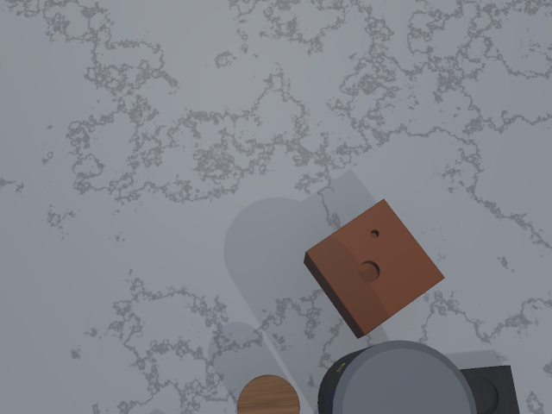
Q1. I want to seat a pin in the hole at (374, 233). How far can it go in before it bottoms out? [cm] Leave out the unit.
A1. 0.9

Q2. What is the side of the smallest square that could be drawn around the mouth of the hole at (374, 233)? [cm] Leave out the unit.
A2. 0.6

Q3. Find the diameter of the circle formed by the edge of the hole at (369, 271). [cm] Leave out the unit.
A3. 1.4

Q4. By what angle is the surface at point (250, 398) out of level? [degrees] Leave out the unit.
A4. 0

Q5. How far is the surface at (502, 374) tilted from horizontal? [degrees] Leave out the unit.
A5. 0

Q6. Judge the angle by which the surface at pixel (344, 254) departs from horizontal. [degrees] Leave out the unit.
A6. 0

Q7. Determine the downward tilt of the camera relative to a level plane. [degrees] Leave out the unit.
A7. 74

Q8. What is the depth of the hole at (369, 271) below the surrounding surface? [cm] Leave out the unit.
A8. 0.9

